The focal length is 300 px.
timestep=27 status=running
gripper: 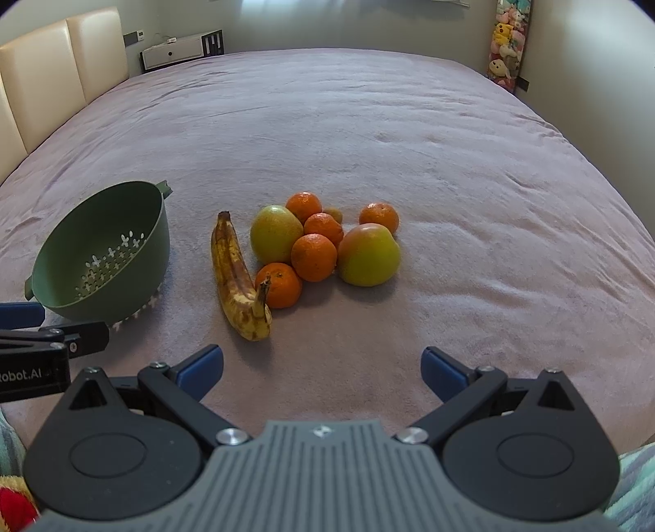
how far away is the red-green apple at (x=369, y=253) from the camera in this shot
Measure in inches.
11.5
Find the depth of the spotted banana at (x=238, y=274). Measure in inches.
11.7
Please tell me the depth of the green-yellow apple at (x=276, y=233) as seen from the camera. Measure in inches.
12.3
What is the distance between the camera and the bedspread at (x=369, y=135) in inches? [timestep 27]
21.3
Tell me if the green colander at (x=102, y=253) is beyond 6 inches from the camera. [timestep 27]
Yes
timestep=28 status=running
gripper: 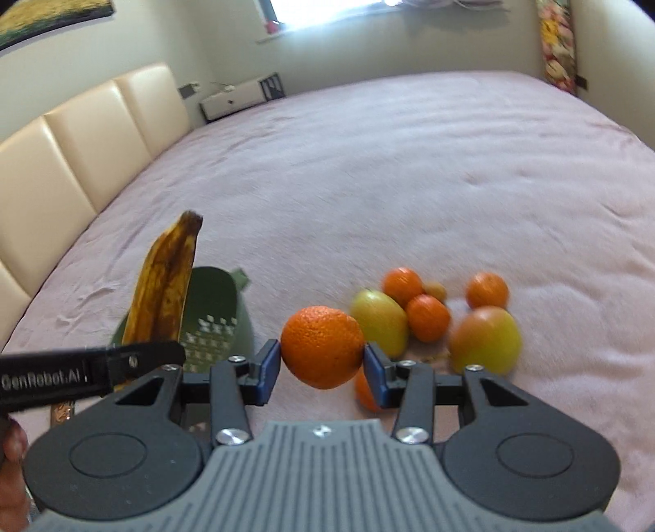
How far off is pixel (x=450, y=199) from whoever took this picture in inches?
17.3
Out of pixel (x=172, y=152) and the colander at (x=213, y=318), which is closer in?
colander at (x=213, y=318)
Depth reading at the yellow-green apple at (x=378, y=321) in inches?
10.8
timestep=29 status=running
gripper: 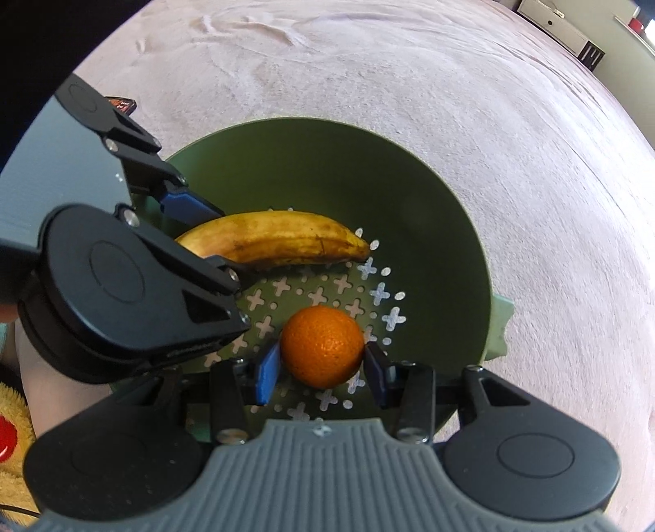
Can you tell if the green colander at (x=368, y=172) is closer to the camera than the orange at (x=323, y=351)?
No
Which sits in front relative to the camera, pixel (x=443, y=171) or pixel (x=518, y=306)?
pixel (x=518, y=306)
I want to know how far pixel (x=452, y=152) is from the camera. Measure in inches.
11.0
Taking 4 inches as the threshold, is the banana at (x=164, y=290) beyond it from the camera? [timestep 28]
Yes
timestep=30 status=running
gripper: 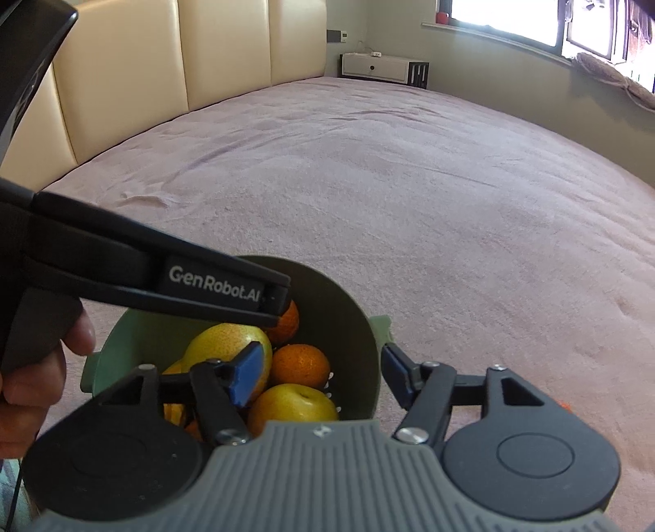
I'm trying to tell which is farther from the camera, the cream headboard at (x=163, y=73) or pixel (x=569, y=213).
cream headboard at (x=163, y=73)
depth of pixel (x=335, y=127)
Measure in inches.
28.6
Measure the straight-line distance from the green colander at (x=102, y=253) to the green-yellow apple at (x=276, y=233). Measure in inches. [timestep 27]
10.5
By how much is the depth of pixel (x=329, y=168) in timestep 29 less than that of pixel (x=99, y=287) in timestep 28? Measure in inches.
14.9
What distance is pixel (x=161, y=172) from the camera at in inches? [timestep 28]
43.0
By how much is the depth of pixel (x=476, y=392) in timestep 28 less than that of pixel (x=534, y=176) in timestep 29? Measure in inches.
8.7
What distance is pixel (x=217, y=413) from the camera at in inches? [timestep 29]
2.6
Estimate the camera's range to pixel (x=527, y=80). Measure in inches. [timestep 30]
53.1
